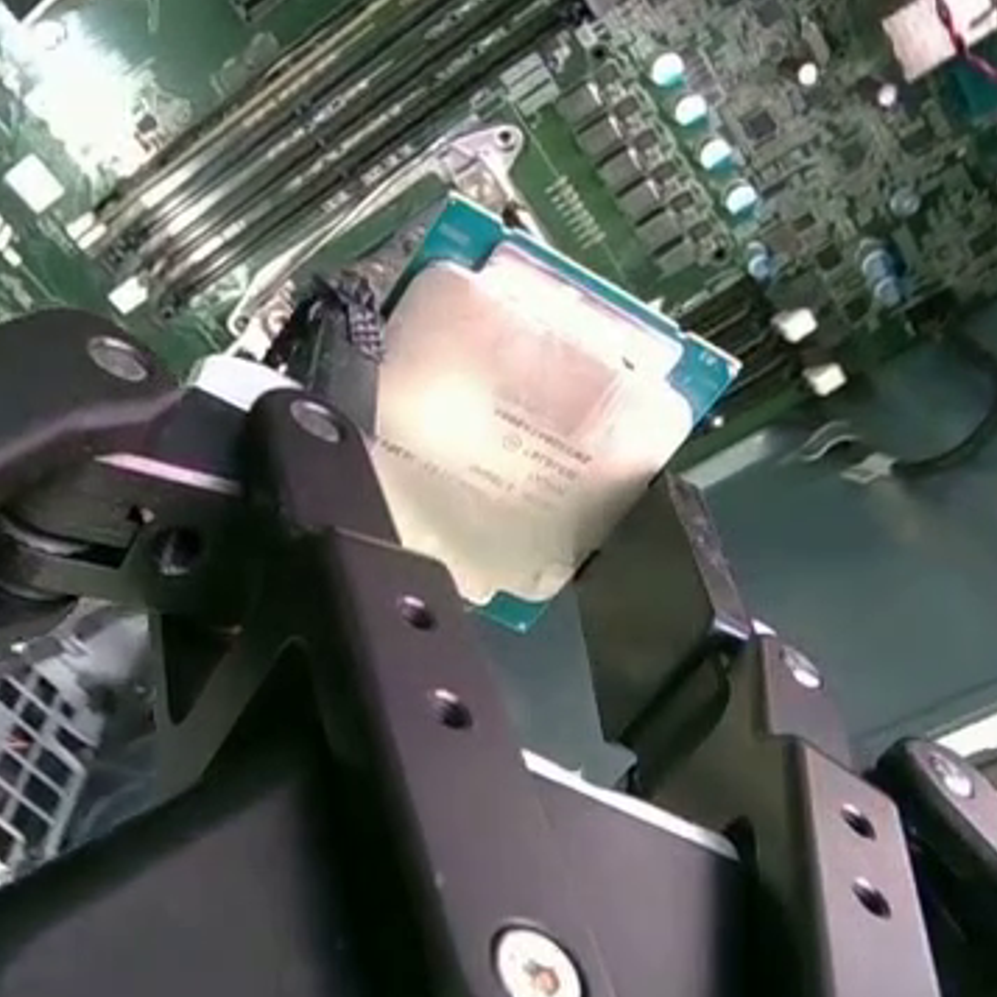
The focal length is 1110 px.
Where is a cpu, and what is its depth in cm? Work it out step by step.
Position in the image: (545, 428)
Endpoints: (383, 344), (635, 499)
Size in the image = √((635 - 383)² + (499 - 344)²) = 296 px
Physical size ≈ 4.2 cm
Distance = focal length · physical size / size in the image = 1110 · 4.2 / 296 = 15.8 cm
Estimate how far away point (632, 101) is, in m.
0.293
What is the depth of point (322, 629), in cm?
8.7
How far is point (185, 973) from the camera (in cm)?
6.2
